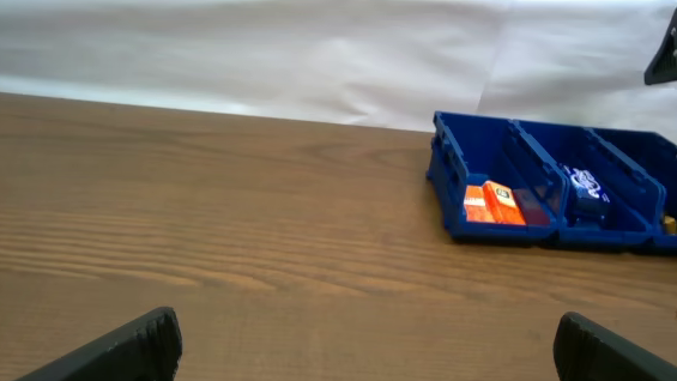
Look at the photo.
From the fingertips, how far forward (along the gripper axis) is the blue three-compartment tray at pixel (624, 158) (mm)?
331 mm

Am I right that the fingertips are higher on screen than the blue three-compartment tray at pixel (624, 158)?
no

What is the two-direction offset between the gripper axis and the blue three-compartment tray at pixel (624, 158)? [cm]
26.3 cm to the right and 7.9 cm down

